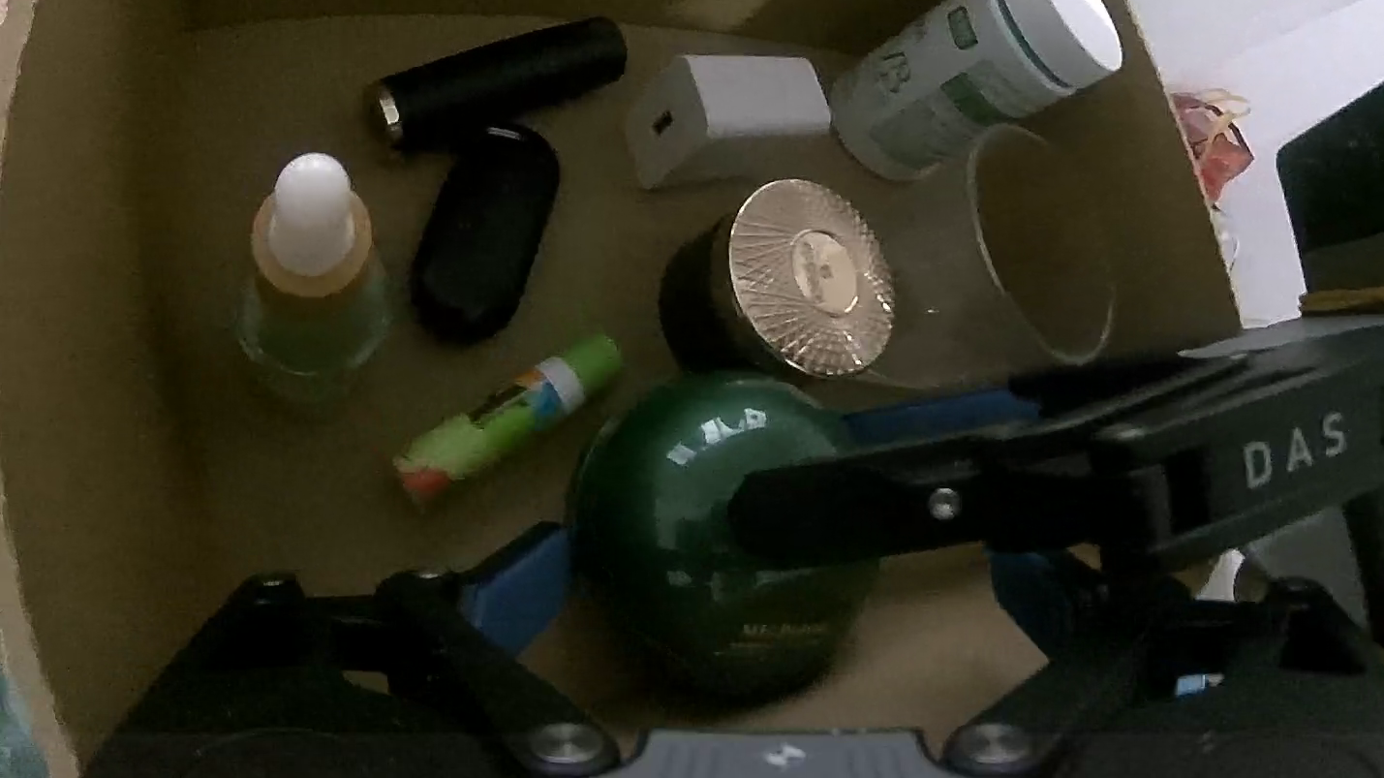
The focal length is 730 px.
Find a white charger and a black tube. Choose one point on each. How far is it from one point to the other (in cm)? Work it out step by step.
White charger: at (727, 128), depth ≈ 21.1 cm
Black tube: at (504, 81), depth ≈ 19.4 cm
Offset in the image plane ≈ 6.8 cm
Depth offset = 21.1 - 19.4 = 1.7 cm
Distance = √(offset in the image plane² + depth offset²) = √(6.8² + 1.7²) = 7.0 cm
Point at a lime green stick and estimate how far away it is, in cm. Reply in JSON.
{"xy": [513, 423], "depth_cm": 18.4}
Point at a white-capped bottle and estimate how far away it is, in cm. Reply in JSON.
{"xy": [979, 61], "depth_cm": 24.3}
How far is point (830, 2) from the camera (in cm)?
26.3
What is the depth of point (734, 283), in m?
0.200
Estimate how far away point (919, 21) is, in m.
0.264
